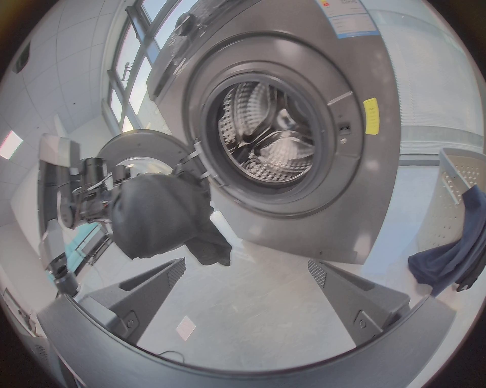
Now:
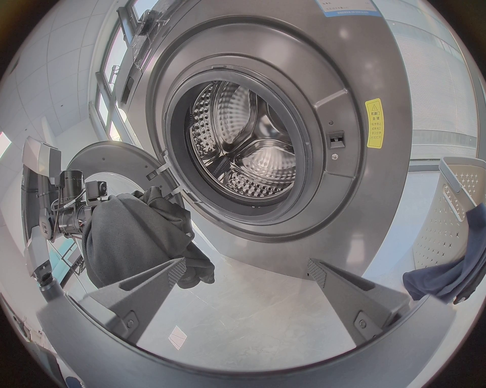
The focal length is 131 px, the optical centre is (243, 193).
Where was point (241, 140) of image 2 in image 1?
[260, 131]
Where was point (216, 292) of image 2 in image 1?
[233, 273]
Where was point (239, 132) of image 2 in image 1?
[258, 125]
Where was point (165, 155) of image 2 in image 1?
[196, 143]
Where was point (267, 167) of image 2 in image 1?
[283, 158]
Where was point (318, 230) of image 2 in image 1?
[332, 205]
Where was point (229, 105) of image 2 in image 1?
[249, 100]
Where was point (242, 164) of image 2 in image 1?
[260, 155]
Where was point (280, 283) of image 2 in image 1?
[294, 264]
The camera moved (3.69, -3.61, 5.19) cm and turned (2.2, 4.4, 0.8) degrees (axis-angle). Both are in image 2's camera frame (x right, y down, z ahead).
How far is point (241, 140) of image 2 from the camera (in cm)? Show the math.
Match in image 1: (260, 131)
Lens distortion: small
With the camera's turn undone = (260, 131) rotated by (-2.2, -4.4, -0.8) degrees = (249, 137)
Disparity in x = 249 − 241 = 8 px, too small to triangulate
Depth ≈ 51.4 cm
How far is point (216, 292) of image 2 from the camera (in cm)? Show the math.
Match in image 1: (233, 273)
Lens distortion: too large to triangulate
Depth ≈ 46.9 cm
